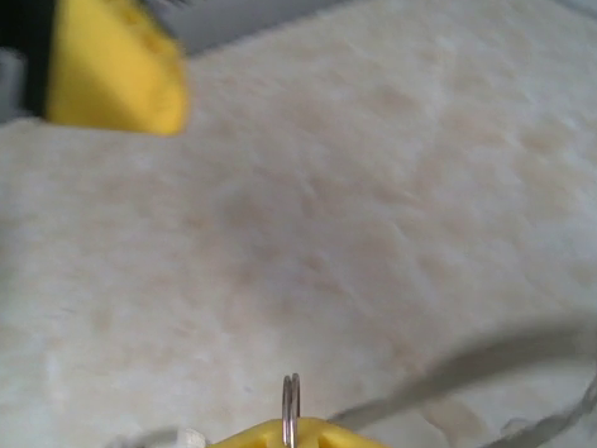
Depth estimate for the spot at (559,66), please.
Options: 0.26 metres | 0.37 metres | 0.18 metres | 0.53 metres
0.53 metres
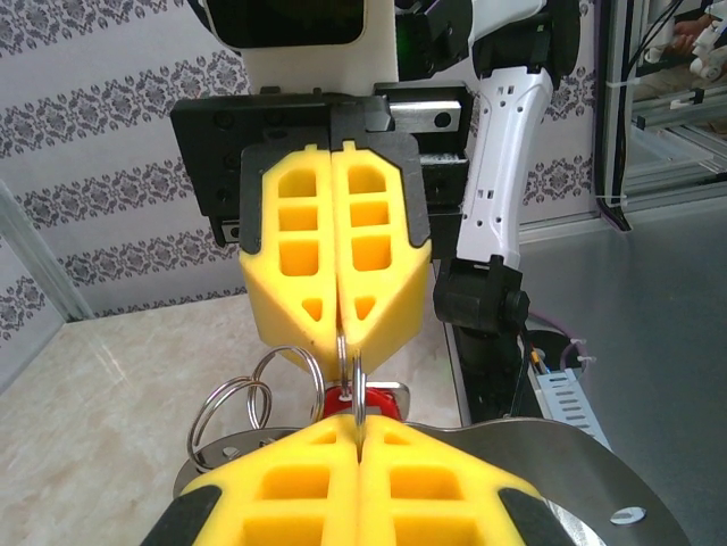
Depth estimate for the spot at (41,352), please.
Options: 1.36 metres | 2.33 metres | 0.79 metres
0.79 metres
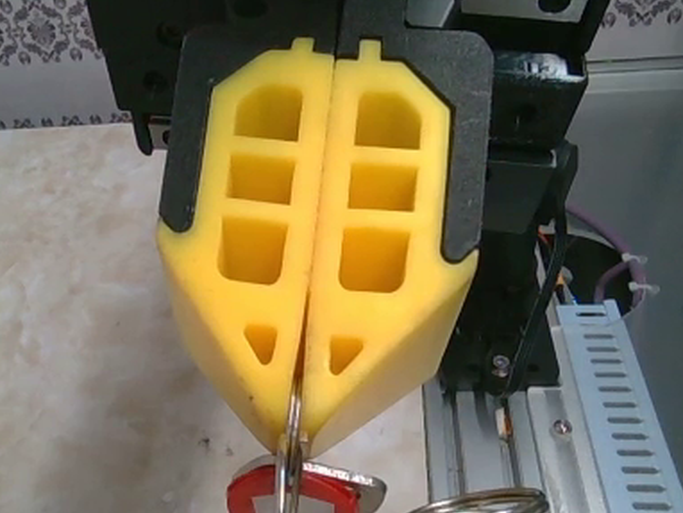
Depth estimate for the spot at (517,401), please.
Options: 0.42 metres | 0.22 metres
0.42 metres
